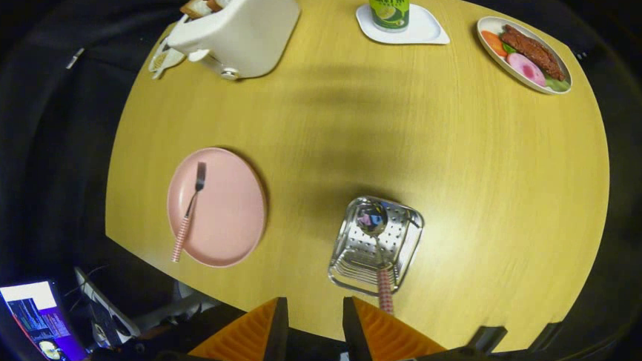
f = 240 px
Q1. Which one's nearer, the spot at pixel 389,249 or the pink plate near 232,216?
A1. The spot at pixel 389,249

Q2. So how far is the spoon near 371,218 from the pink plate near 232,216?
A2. 8.6 inches

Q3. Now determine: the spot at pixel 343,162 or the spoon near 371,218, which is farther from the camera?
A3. The spot at pixel 343,162

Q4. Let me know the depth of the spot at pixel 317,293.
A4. 12.7 inches

